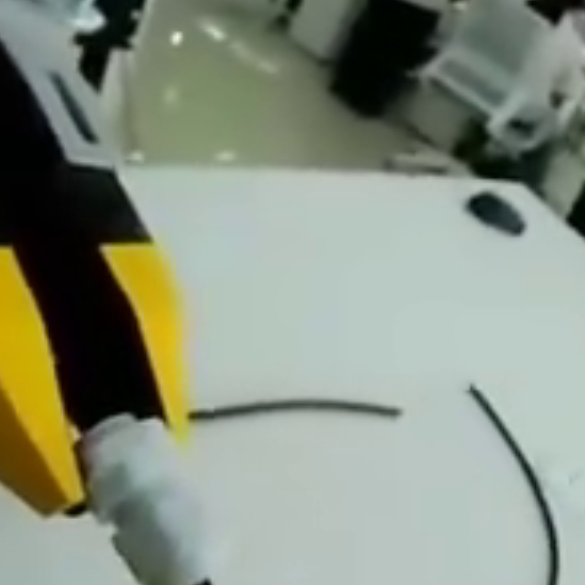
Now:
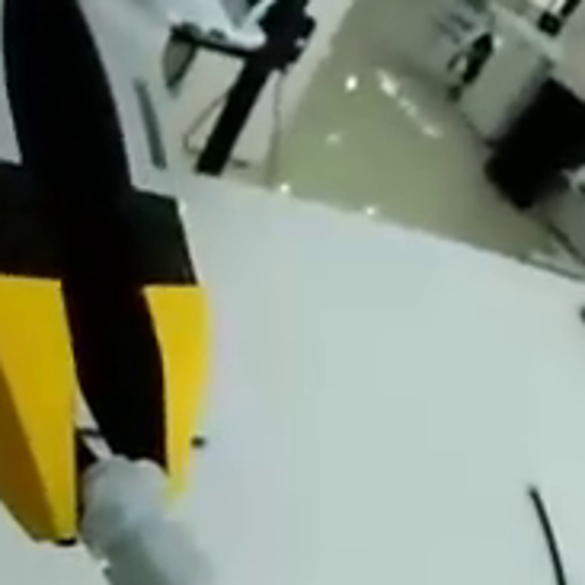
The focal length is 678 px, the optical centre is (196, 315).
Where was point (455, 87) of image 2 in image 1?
[282, 17]
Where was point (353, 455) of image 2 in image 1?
[295, 403]
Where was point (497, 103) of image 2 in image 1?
[326, 23]
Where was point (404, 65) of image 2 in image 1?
[226, 7]
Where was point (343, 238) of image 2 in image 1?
[222, 193]
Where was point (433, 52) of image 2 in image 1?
out of view
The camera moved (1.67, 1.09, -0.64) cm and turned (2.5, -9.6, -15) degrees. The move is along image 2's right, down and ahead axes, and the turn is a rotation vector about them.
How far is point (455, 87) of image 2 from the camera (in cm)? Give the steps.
Match in image 1: (282, 17)
Lens distortion: too large to triangulate
Depth ≈ 418.0 cm
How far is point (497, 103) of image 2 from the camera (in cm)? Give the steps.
Match in image 1: (326, 23)
Lens distortion: too large to triangulate
Depth ≈ 368.5 cm
